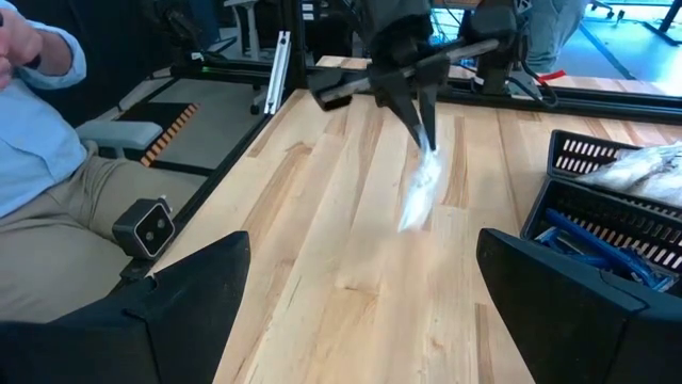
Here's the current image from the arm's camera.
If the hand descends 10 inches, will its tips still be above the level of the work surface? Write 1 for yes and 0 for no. 0
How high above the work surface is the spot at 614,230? around 0.8 inches
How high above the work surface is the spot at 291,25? around 4.7 inches
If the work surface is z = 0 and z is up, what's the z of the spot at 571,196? around 1.8 inches
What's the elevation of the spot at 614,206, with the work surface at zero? around 1.9 inches
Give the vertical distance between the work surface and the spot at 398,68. around 6.7 inches
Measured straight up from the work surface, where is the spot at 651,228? around 1.5 inches
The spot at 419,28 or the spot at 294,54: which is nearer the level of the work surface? the spot at 294,54
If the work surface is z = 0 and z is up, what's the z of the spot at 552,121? around 0.0 inches
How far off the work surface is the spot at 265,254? around 0.0 inches
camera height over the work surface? around 11.3 inches
